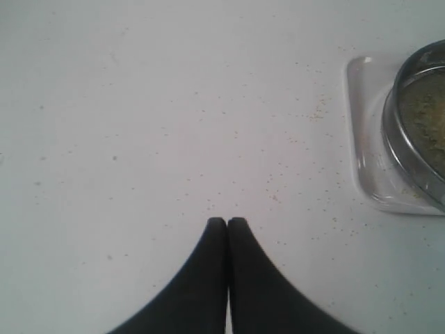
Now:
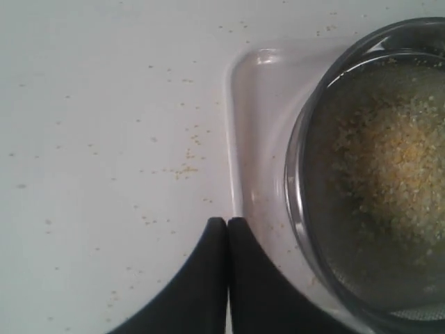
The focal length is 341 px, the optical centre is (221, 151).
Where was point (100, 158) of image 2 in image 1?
[265, 104]
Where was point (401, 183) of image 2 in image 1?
out of view
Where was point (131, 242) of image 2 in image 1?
[280, 150]
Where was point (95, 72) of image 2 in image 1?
[266, 62]
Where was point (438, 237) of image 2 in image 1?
out of view
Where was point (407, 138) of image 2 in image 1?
out of view
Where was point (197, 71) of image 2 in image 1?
[324, 67]
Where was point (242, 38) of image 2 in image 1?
[352, 53]
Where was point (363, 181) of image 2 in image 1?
[437, 130]
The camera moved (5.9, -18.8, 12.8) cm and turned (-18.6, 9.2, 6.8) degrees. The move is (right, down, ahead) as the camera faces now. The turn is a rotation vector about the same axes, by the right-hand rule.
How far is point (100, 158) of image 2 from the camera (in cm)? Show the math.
In image 1: (265, 104)
Lens distortion: small
With the camera's turn undone = (265, 104) rotated by (18.6, -9.2, -6.8) degrees = (198, -20)
Parallax in y = -20 - 158 = -178 px
Pixels from centre = -20 - 151 = -171 px
Depth = (focal length × move down - pixels from centre × move ahead) / parallax = (341 × (-18.8) - (-171) × 12.8) / (-178) = (-6410.8 - (-2188.8)) / (-178) = -4222 / (-178) = 23.7 cm
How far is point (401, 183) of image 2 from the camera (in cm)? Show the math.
In image 1: out of view, so can't triangulate
Depth ≈ 23.6 cm
